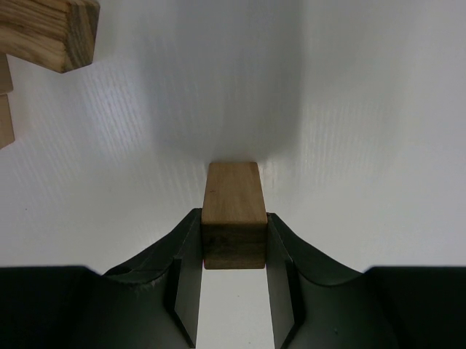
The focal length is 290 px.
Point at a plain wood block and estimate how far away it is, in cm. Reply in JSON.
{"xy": [7, 136], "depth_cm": 16.2}
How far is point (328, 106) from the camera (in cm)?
15.9
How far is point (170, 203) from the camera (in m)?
0.19
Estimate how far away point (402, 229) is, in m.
0.20
